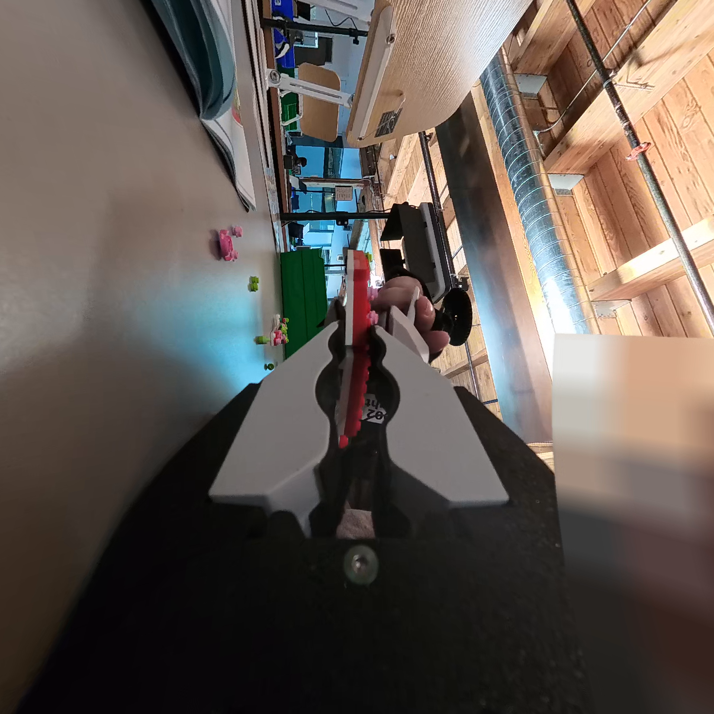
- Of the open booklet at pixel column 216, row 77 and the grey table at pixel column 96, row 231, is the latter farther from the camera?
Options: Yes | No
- No
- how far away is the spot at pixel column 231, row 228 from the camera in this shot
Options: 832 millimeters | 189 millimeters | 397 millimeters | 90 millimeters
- 189 millimeters
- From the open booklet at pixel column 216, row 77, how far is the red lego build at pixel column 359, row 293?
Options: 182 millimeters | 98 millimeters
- 98 millimeters
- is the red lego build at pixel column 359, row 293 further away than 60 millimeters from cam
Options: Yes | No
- Yes
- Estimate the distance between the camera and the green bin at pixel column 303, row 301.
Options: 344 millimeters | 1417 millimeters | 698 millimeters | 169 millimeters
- 698 millimeters
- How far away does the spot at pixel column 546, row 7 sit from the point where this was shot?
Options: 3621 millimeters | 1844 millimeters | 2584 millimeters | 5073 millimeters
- 2584 millimeters
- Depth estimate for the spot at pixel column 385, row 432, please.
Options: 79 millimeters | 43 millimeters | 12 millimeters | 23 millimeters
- 79 millimeters
